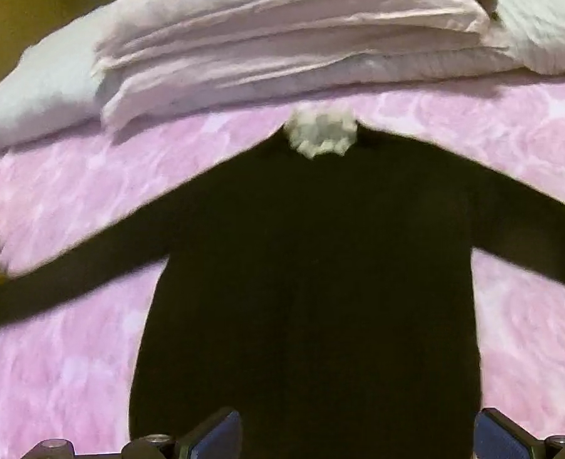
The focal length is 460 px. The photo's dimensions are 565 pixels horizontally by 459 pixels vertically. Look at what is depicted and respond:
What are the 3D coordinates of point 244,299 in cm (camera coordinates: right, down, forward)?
(-4.7, 8.5, 56.7)

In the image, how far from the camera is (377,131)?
707 millimetres

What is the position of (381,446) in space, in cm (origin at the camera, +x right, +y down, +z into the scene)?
(9.2, 20.7, 40.4)

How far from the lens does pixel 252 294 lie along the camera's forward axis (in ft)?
1.865

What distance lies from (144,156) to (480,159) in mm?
605

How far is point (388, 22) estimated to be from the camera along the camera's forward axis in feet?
2.286

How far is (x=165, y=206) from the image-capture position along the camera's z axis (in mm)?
747

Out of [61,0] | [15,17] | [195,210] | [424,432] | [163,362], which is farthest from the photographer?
[61,0]

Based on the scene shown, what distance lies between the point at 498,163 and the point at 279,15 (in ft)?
1.431

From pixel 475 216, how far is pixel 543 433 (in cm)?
29.7

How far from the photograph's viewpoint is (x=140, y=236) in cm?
72.0

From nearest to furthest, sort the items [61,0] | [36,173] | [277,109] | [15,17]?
[277,109] → [36,173] → [15,17] → [61,0]

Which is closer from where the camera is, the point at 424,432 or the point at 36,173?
the point at 424,432

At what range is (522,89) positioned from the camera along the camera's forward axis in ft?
2.354

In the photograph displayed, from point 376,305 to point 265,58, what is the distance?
1.694ft

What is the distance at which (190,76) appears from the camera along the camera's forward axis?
2.782 ft

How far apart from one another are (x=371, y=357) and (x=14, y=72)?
135.6cm

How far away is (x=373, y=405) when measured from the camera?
43.4 centimetres

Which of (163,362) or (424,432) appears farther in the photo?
(163,362)

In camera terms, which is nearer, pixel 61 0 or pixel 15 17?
pixel 15 17

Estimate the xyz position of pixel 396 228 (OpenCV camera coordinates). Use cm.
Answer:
(14.4, -0.2, 58.3)

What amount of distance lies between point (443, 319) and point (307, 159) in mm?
344

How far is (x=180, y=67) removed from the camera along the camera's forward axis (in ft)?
2.775
